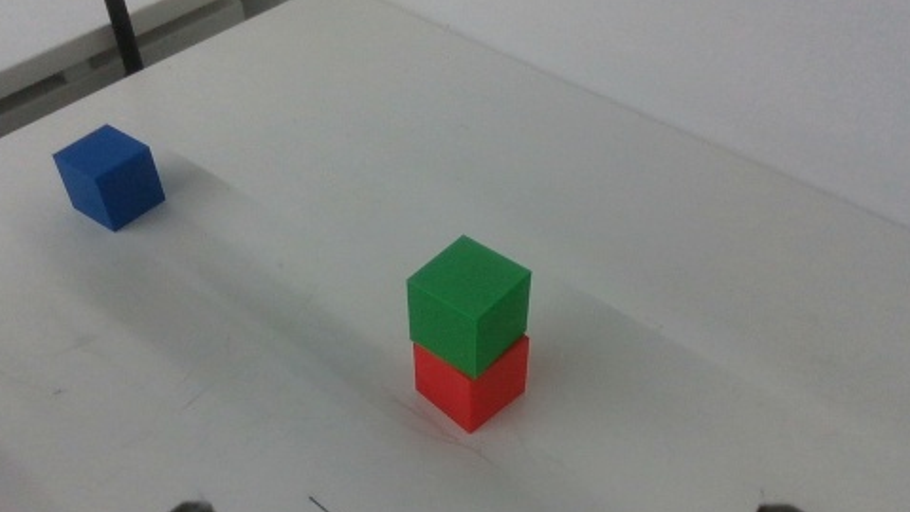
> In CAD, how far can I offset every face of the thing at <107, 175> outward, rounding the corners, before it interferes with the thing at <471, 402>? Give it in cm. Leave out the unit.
26.4
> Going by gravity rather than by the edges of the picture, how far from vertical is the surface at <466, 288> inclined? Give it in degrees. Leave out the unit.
89
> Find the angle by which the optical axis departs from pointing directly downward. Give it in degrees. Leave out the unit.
45
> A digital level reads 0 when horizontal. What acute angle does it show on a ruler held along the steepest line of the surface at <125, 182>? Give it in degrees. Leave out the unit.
86
